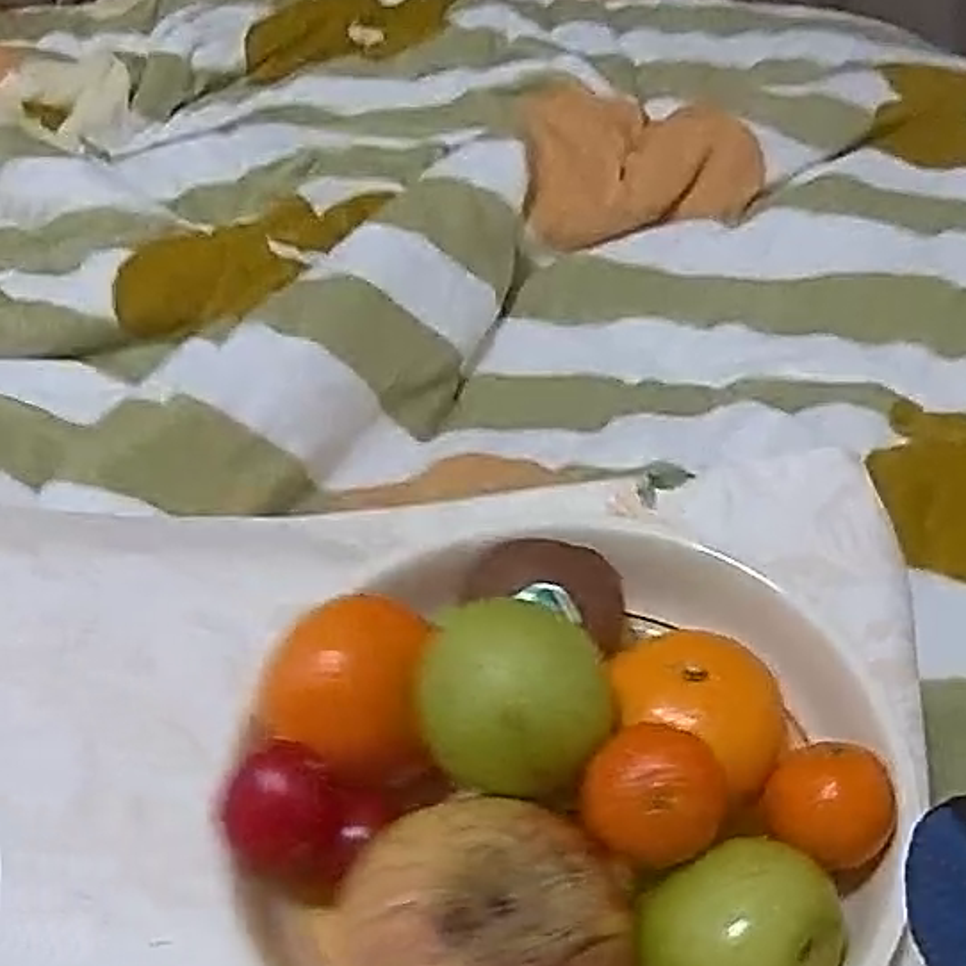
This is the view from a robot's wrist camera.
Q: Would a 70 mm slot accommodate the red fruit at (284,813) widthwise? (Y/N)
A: Y
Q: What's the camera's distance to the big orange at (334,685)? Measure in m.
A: approx. 0.296 m
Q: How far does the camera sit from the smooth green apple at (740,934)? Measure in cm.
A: approx. 24.0 cm
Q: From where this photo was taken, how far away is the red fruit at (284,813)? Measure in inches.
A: approx. 10.8 in
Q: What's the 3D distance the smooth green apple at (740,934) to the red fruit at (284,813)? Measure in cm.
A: approx. 11.9 cm
